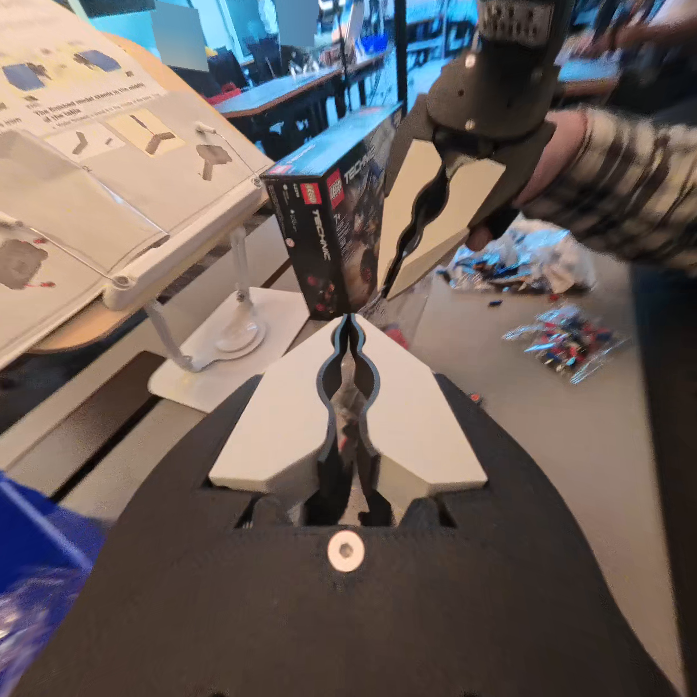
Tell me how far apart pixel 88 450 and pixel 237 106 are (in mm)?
2506

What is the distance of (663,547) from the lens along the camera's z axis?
20.6cm

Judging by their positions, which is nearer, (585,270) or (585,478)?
(585,478)

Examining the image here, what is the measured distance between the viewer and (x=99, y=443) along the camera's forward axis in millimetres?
349

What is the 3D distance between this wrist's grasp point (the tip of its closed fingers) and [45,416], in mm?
484

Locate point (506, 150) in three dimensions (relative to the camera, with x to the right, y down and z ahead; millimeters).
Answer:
(94, -117, 174)

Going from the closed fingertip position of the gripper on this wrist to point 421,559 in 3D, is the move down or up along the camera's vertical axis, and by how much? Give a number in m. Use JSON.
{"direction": "down", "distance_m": 0.050}

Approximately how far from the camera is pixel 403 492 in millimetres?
67

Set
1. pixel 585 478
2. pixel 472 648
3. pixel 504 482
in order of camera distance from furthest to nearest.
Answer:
1. pixel 585 478
2. pixel 504 482
3. pixel 472 648

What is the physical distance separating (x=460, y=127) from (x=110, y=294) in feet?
0.89

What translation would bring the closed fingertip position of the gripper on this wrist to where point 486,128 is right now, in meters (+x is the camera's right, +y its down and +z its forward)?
(0.082, -0.115, 0.022)

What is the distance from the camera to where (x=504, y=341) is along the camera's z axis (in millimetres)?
347

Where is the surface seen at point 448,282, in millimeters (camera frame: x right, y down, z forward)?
(148, -98, 434)

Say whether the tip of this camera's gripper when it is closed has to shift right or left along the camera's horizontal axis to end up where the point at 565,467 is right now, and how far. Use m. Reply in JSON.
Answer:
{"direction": "right", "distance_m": 0.185}

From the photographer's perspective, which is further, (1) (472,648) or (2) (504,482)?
(2) (504,482)

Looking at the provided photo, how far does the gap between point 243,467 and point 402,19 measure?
1.75 m

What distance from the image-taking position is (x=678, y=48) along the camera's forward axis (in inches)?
47.24

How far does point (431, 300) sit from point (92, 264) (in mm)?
369

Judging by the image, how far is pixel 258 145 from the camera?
9.176ft

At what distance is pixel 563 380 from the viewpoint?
0.30 metres

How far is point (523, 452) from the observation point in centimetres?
7.0

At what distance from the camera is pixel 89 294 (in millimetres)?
224

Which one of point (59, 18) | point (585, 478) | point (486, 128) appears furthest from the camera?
point (59, 18)

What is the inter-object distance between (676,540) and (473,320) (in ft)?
0.83

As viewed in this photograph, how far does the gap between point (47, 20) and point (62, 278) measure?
0.30 metres

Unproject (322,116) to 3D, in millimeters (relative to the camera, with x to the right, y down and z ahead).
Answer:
(-263, -2323, 2926)

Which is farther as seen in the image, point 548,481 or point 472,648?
point 548,481
